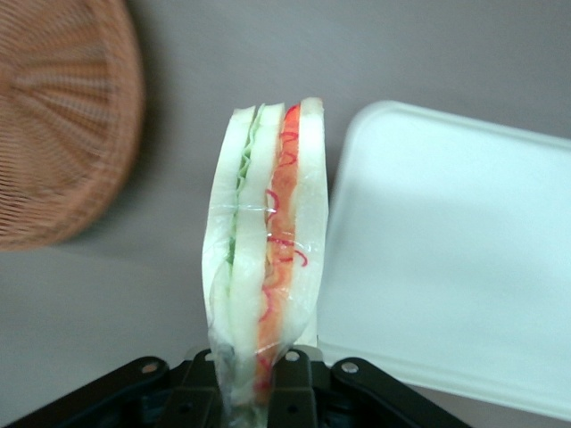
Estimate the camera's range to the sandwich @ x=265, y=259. ~12.7 centimeters
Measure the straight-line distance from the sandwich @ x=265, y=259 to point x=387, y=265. ~23.6 centimeters
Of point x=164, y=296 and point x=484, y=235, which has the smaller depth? Point x=484, y=235
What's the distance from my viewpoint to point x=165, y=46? ~29.5 centimeters
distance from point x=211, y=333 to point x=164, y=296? ~27.3 centimeters
